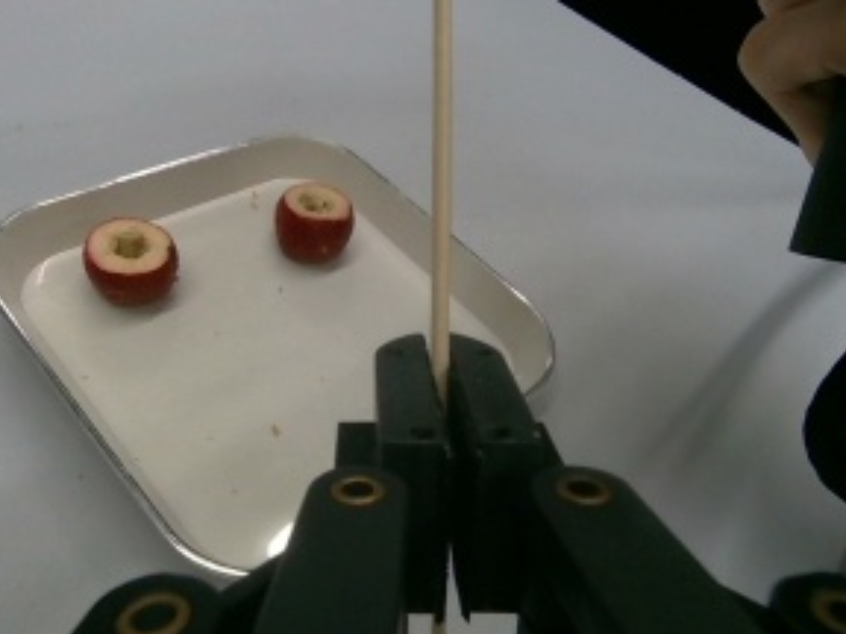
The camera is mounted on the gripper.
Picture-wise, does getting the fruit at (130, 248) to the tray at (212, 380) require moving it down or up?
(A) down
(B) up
(A) down
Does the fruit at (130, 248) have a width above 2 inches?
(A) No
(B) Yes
(A) No
